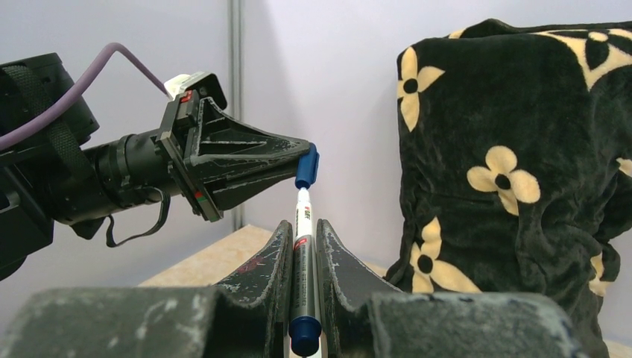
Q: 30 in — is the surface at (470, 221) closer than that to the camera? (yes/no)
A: Yes
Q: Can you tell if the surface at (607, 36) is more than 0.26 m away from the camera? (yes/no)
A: Yes
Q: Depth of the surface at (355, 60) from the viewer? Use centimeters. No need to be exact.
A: 77 cm
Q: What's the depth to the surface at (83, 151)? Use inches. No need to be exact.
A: 10 in
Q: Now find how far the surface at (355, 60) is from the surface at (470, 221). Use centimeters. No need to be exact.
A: 47 cm
